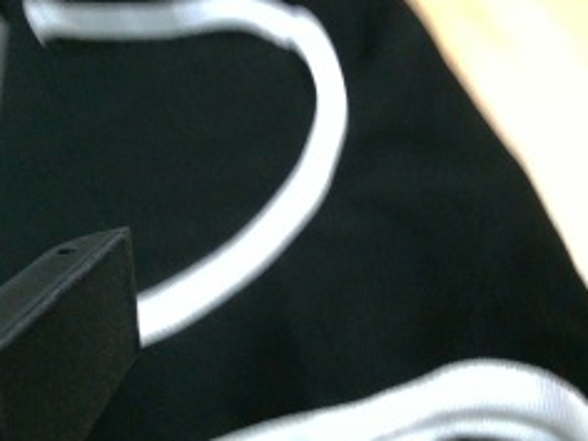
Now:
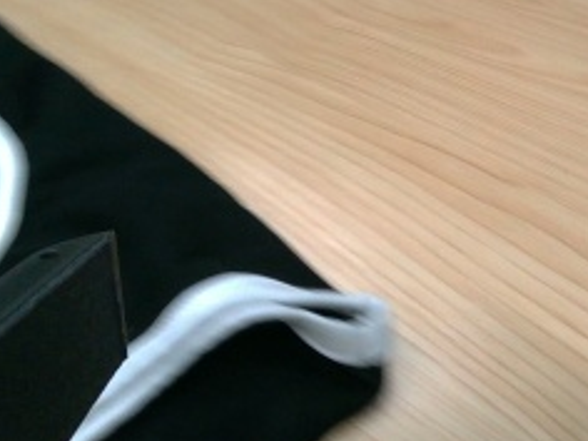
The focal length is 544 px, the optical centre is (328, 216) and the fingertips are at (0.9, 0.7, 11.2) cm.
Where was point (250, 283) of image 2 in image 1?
[559, 400]
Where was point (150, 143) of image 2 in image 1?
[484, 133]
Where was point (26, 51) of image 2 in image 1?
out of view
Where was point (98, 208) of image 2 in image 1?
[408, 198]
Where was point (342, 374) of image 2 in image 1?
out of view
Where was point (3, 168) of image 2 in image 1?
[329, 115]
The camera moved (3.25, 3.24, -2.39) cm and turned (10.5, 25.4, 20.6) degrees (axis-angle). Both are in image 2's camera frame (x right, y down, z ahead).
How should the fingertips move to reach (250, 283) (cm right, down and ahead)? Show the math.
In image 1: (559, 400)
Lens distortion: small
With the camera's turn undone = (559, 400) rotated by (-10.5, -25.4, -20.6) degrees = (380, 442)
Shift in y = 442 - 283 = 159 px
Pixels from centre = 442 - 216 = 226 px
Depth = (focal length * move down - pixels from centre * move ahead) / shift = (544 * 3.24 - 226 * (-2.39)) / 159 = (1762.56 - (-540.14)) / 159 = 2302.7 / 159 = 14.5 cm
Right of the camera = (x - centre x) * depth / focal length = (250 - 328) * 14.5 / 544 = -2.1 cm
Down from the camera = (y - centre y) * depth / focal length = (283 - 216) * 14.5 / 544 = 1.8 cm
From the fingertips = (right, down, depth) - fingertips = (-2.1, 1.8, 14.5) - (0.9, 0.7, 11.2) = (-3.0, 1.1, 3.3) cm
Between the fingers? no
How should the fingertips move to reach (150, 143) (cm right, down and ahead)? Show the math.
In image 1: (484, 133)
Lens distortion: small
With the camera's turn undone = (484, 133) rotated by (-10.5, -25.4, -20.6) degrees = (222, 228)
Shift in y = 228 - 143 = 85 px
Pixels from centre = 228 - 216 = 12 px
Depth = (focal length * move down - pixels from centre * move ahead) / shift = (544 * 3.24 - 12 * (-2.39)) / 85 = (1762.56 - (-28.68)) / 85 = 1791.24 / 85 = 21.1 cm
Right of the camera = (x - centre x) * depth / focal length = (150 - 328) * 21.1 / 544 = -6.9 cm
Down from the camera = (y - centre y) * depth / focal length = (143 - 216) * 21.1 / 544 = -2.8 cm
From the fingertips = (right, down, depth) - fingertips = (-6.9, -2.8, 21.1) - (0.9, 0.7, 11.2) = (-7.8, -3.5, 9.9) cm
Between the fingers? no
